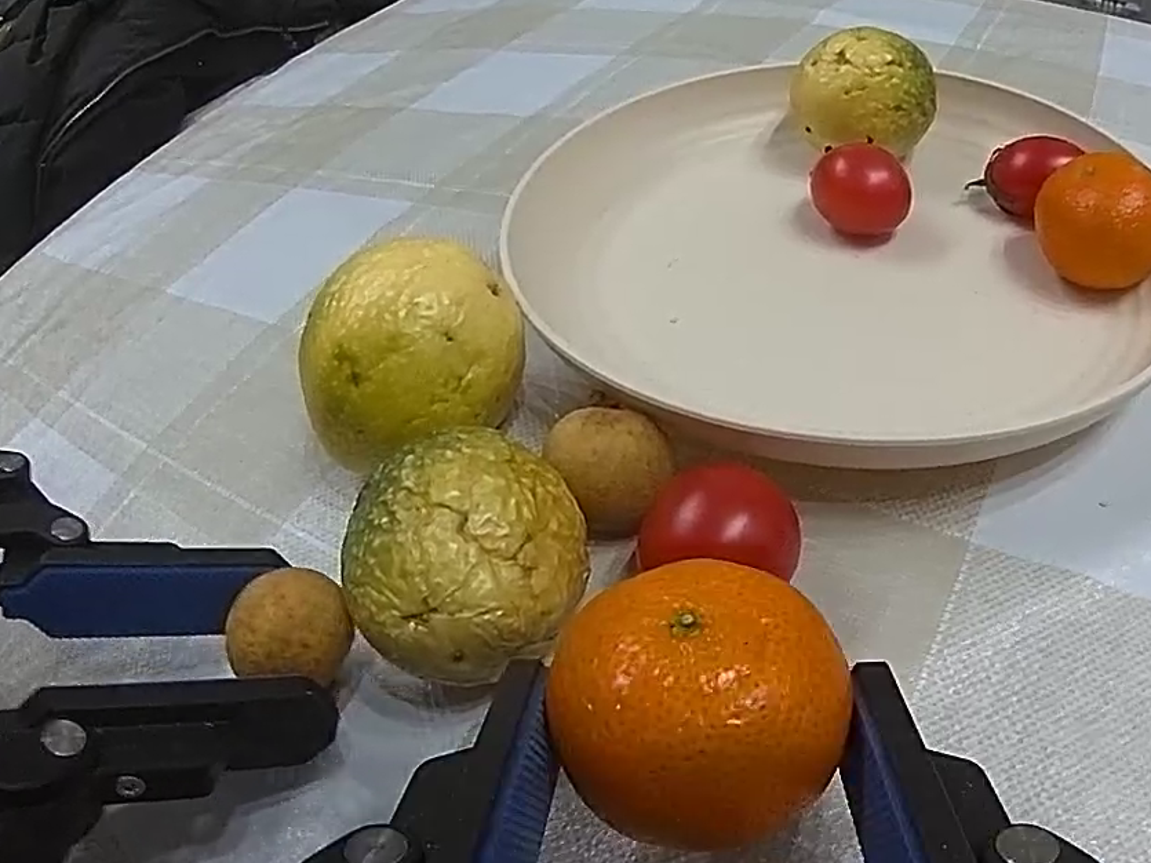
### Pushing the dark jacket @ (171, 17) from its left side in the image, would it travel toward the middle or the edge of the photo?
the middle

### From the viewpoint of someone facing the lens, which side is the small orange @ (699, 683) on when compared to the dark jacket @ (171, 17), left or right?
left

### After a horizontal flip of the picture, would the small brown fruit @ (286, 621) sit further to the left or right than the small orange @ (699, 683)?
right

### With y measured downward from the top of the image, whose center has the higher y number, the dark jacket @ (171, 17) or the small orange @ (699, 683)?
the small orange

### If I add a logo on one half, which half makes it overlap the small brown fruit @ (286, 621), right or left?
left

### To make the dark jacket @ (171, 17) as far from the camera as the small brown fruit @ (286, 621), which way would the dark jacket @ (171, 17) need to move, toward the camera or away from the camera?
toward the camera

